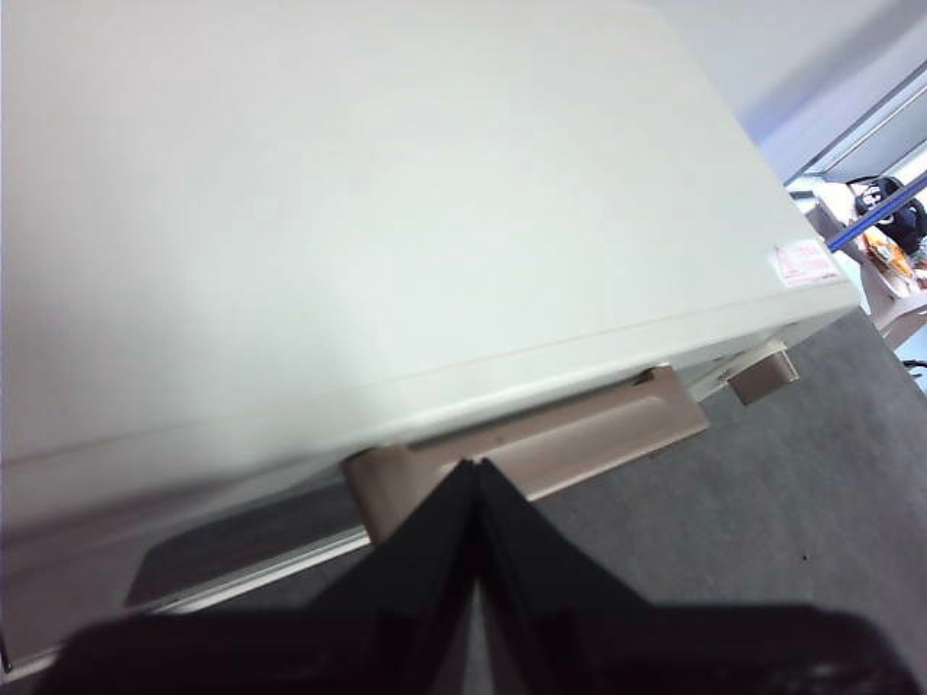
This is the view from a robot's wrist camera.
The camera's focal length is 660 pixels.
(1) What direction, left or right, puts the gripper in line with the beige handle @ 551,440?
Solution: right
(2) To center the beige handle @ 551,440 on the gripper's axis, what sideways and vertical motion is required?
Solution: right by 22 mm; down by 26 mm
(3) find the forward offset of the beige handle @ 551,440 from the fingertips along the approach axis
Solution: about 73 mm
